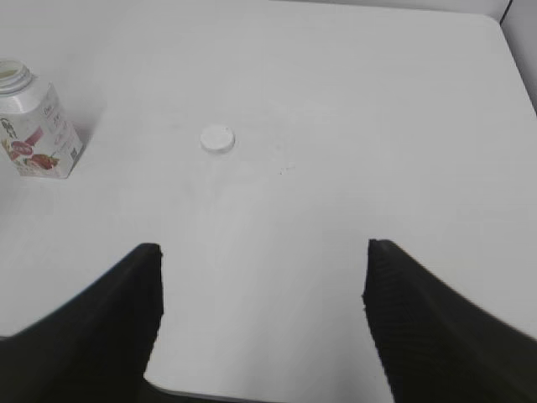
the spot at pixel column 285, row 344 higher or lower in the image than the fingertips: lower
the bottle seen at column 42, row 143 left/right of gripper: left
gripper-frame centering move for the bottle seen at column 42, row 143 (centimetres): 22 left and 6 down
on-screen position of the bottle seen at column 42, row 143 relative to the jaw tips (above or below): above
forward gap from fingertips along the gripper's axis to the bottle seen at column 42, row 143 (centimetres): 30
